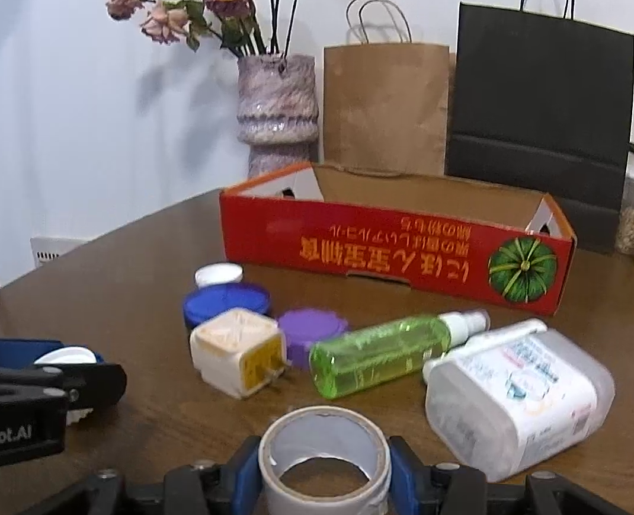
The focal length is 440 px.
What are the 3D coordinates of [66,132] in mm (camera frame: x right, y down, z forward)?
(-650, -358, 995)

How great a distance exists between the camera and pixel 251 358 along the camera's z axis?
0.234 meters

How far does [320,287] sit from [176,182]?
644 millimetres

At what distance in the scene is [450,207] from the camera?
0.567 m

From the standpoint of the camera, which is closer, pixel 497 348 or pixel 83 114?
pixel 497 348

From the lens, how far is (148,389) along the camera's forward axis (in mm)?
246

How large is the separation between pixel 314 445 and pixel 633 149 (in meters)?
0.609

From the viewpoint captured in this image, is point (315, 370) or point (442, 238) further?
point (442, 238)

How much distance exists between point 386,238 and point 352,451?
0.256 metres

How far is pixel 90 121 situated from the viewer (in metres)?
0.955

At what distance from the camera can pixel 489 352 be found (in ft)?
0.682

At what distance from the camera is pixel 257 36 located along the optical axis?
636 mm

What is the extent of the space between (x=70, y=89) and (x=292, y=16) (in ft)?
2.045

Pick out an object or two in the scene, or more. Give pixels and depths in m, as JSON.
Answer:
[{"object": "red cardboard box", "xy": [384, 252], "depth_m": 0.383}, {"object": "grey tape roll", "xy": [324, 483], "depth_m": 0.180}]

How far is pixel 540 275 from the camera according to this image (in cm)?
33.3

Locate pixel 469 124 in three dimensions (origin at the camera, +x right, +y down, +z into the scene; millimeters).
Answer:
(207, -191, 568)

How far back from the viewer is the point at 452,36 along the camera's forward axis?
632mm

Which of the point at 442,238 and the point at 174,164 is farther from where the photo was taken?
the point at 174,164
